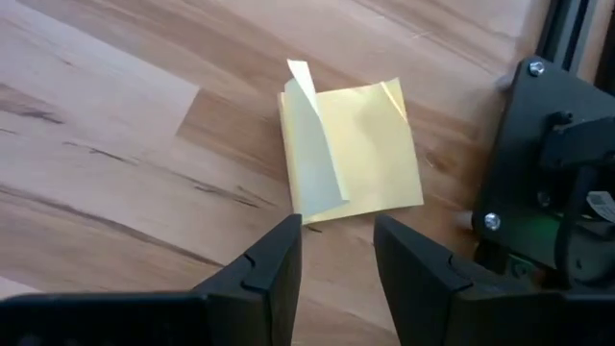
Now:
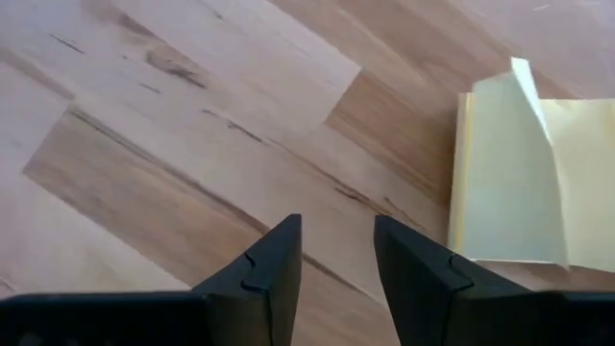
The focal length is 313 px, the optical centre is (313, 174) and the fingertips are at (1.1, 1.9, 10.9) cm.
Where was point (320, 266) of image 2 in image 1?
[192, 255]
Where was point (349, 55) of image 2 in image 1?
[187, 79]
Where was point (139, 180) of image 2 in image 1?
[8, 214]
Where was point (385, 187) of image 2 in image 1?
[237, 178]
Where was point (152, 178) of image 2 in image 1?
[20, 210]
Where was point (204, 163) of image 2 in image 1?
[71, 187]
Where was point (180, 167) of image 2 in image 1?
[47, 195]
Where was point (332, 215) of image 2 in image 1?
[196, 209]
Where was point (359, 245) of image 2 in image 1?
[224, 229]
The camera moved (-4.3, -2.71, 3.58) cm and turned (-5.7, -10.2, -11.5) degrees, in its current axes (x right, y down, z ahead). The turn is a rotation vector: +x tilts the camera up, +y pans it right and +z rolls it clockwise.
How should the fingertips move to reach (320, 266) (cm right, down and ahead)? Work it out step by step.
In image 1: (192, 255)
Lens distortion: small
Corrected for the turn = (192, 255) rotated by (5.7, 10.2, 11.5) degrees = (244, 201)
Disparity in x = 244 − 320 = -76 px
Pixels from centre = 244 − 313 = -69 px
Depth = (focal length × move right − pixels from centre × move ahead) ÷ disparity = (313 × (-4.3) − (-69) × 3.58) ÷ (-76) = (-1345.9 − (-247.02)) ÷ (-76) = -1098.88 ÷ (-76) = 14.5 cm
Right of the camera = (x − centre x) × depth ÷ focal length = (320 − 313) × 14.5 ÷ 313 = 0.3 cm
Down from the camera = (y − centre y) × depth ÷ focal length = (266 − 174) × 14.5 ÷ 313 = 4.3 cm
Offset = (right, down, depth) − fingertips = (0.3, 4.3, 14.5) − (1.1, 1.9, 10.9) = (-0.8, 2.4, 3.6) cm
Between the fingers? no
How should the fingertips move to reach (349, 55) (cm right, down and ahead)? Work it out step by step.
In image 1: (187, 79)
Lens distortion: small
Corrected for the turn = (187, 79) rotated by (5.7, 10.2, 11.5) degrees = (268, 32)
Disparity in x = 268 − 349 = -81 px
Pixels from centre = 268 − 313 = -45 px
Depth = (focal length × move right − pixels from centre × move ahead) ÷ disparity = (313 × (-4.3) − (-45) × 3.58) ÷ (-81) = (-1345.9 − (-161.1)) ÷ (-81) = -1184.8 ÷ (-81) = 14.6 cm
Right of the camera = (x − centre x) × depth ÷ focal length = (349 − 313) × 14.6 ÷ 313 = 1.7 cm
Down from the camera = (y − centre y) × depth ÷ focal length = (55 − 174) × 14.6 ÷ 313 = -5.6 cm
Offset = (right, down, depth) − fingertips = (1.7, -5.6, 14.6) − (1.1, 1.9, 10.9) = (0.6, -7.5, 3.7) cm
Between the fingers? no
